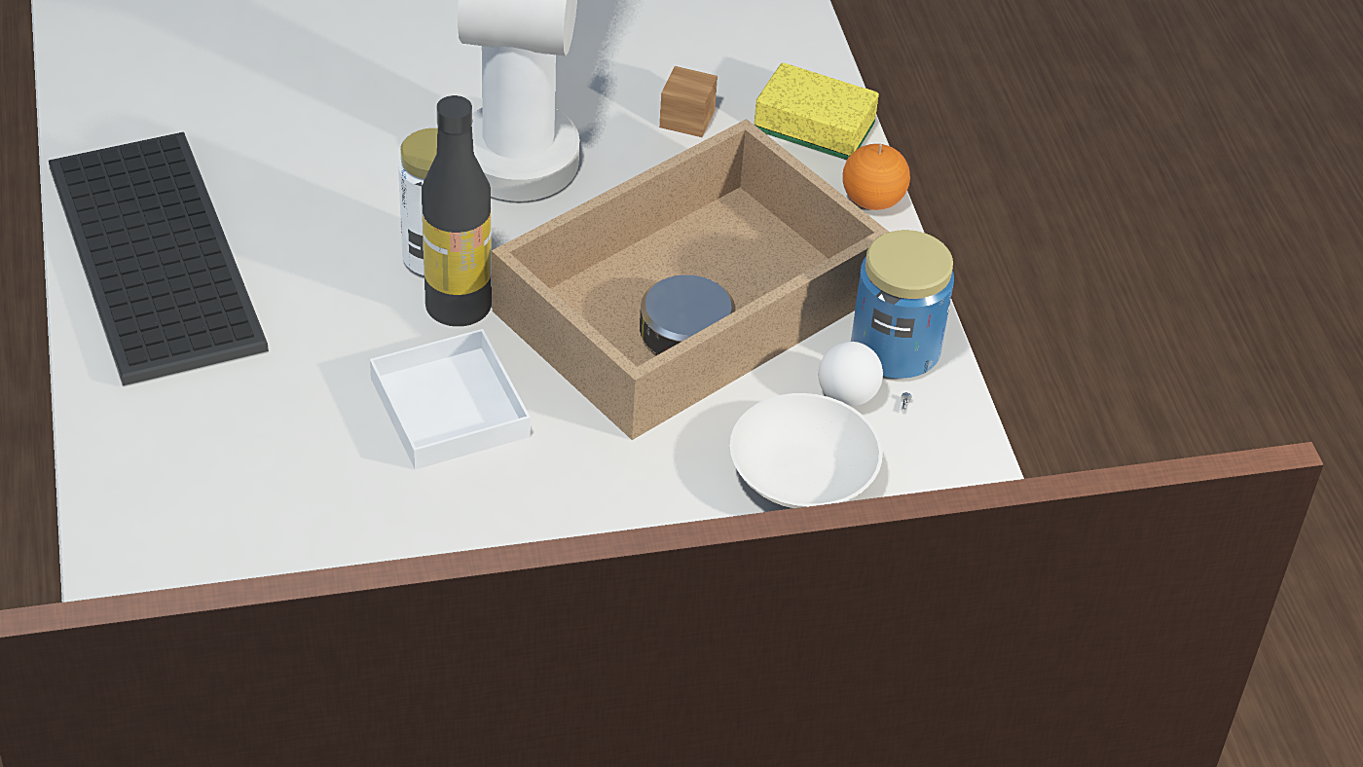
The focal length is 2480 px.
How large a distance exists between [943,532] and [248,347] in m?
0.852

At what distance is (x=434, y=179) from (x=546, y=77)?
0.692 ft

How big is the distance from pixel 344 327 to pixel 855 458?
47.5 cm

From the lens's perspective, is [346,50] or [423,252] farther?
[346,50]

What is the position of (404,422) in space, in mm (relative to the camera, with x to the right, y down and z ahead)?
(-239, 34, 2142)

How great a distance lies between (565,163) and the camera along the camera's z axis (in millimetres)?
2342

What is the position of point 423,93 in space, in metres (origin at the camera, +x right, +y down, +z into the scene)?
(-0.254, -0.286, 2.452)

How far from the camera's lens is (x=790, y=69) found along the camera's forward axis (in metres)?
2.445

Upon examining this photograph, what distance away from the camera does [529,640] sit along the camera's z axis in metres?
1.529

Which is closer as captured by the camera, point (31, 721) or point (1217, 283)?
point (31, 721)

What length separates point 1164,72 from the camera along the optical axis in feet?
12.873

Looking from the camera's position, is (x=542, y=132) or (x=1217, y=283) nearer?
(x=542, y=132)

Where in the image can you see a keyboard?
(156,258)

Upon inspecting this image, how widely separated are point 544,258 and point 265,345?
0.260 metres

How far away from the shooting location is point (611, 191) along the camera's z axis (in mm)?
2254

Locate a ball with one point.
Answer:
[850,373]

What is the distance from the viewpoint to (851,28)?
3961 mm

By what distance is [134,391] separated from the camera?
2.155 meters

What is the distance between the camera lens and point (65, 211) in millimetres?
2291
